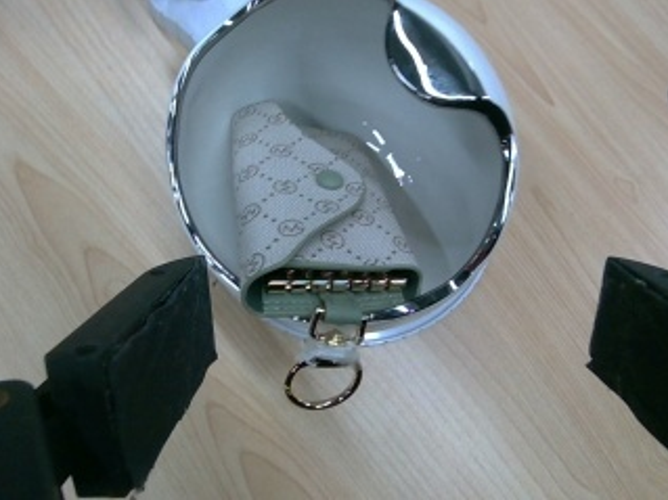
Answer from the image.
**Question:** Which of the two, the spot at (x=30, y=231) or the beige patterned key case located at (x=306, y=208), is further from the camera?
**Answer:** the spot at (x=30, y=231)

**Question:** Is the spot at (x=57, y=245) more than 130 millimeters from where the picture was taken? Write 1 for yes and 0 for no.
**Answer:** 1

**Question:** Give me the depth of the spot at (x=336, y=199).
**Answer:** 164 millimeters

**Question:** I need the actual distance from the spot at (x=30, y=231) to the beige patterned key case located at (x=306, y=208), not the on-screen one.
**Answer:** 155 millimeters

**Question:** How far is the spot at (x=338, y=118) from where the picture was taken?
**Answer:** 213 millimeters

**Question:** What's the camera depth reading for the spot at (x=210, y=139)?
**Answer:** 197 millimeters

**Question:** What's the straight distance from the spot at (x=614, y=241) over to the spot at (x=338, y=118)?
**Answer:** 192 millimeters

